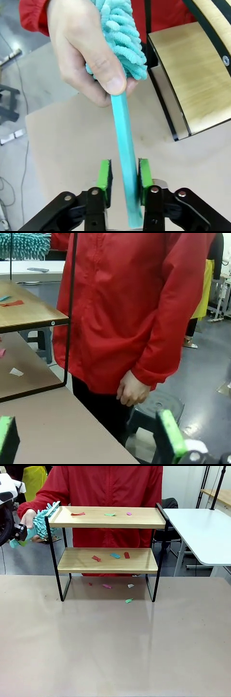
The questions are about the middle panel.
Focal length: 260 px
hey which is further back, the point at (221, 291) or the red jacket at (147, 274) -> the point at (221, 291)
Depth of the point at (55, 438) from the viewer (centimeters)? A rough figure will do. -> 43 centimeters
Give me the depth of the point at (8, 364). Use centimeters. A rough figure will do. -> 62 centimeters
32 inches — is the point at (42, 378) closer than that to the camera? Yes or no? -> yes
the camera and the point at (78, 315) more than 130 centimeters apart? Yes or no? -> no
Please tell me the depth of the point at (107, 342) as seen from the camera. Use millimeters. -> 629 millimeters
